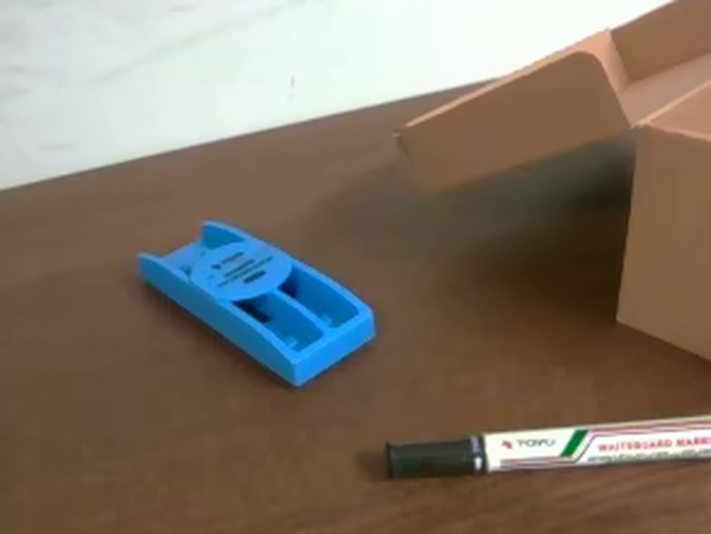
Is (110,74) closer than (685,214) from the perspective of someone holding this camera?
No

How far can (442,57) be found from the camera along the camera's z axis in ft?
2.126

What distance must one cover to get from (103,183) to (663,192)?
1.283 feet

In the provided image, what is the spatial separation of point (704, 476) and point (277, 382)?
18.0 centimetres

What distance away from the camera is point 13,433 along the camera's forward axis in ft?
1.171

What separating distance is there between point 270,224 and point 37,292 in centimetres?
15.2

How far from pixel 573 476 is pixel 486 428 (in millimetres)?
40

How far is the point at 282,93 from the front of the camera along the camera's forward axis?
0.621m

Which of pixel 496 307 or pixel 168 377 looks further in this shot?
pixel 496 307

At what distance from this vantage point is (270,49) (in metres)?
0.600

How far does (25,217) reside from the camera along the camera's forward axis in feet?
1.783

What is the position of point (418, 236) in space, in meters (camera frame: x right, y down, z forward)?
(0.035, -0.018, 0.477)

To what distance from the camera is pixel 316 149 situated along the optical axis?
0.590 metres

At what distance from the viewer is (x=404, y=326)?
40.6 centimetres

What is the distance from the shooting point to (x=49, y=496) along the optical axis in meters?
0.324

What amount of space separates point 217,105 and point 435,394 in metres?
0.338

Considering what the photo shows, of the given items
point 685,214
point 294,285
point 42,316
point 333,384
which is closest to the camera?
point 685,214

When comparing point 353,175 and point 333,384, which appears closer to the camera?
point 333,384

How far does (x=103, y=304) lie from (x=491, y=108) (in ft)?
0.775

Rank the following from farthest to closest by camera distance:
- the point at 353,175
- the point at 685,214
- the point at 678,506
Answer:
the point at 353,175, the point at 685,214, the point at 678,506

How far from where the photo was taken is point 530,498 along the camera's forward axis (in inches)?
12.29

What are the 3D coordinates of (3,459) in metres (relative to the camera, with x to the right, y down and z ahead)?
(-0.163, 0.090, 0.343)

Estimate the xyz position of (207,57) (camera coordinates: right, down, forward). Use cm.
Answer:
(-11.2, -15.8, 58.8)
